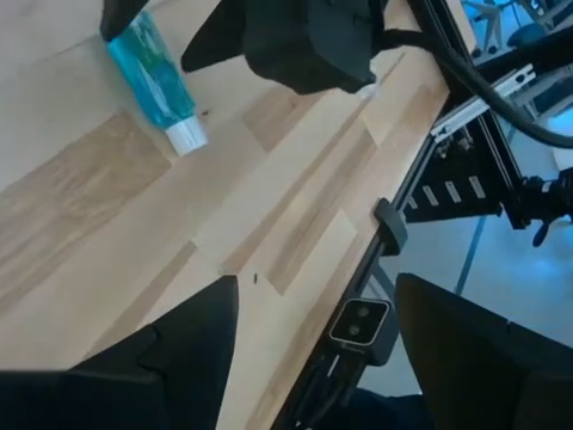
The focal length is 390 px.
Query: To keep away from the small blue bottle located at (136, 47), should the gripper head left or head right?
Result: right
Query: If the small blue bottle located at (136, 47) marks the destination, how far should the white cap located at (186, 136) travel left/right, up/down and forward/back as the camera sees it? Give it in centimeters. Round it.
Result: left by 3, up by 5 and back by 2
